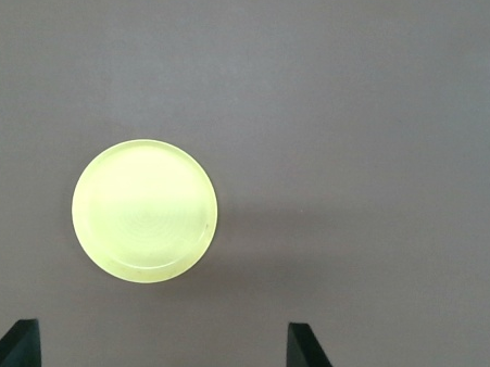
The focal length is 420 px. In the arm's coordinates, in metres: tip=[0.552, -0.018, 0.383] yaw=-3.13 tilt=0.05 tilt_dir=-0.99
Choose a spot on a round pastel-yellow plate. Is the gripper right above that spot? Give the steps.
Round pastel-yellow plate: pixel (146, 211)
Going straight down, the gripper lands at: (192, 202)
Error right in the image: about -0.060 m
Error up in the image: about -0.011 m
Image right, in the arm's axes = (cos(yaw), sin(yaw)) = (cos(-3.13), sin(-3.13)) = (-1.000, -0.012)
Image up, in the arm's axes = (-sin(yaw), cos(yaw)) = (0.012, -1.000)
Move = error right * image right + error up * image up = -0.060 * (-1.000, -0.012) + (-0.011) * (0.012, -1.000) = (0.060, 0.012) m
New position = tip + move = (0.552, -0.018) + (0.060, 0.012) = (0.612, -0.006) m
Distance to move = sqrt(0.060^2 + 0.012^2) = 0.061 m
Lined up (within 0.02 m)? 0.061 >= 0.02, so no
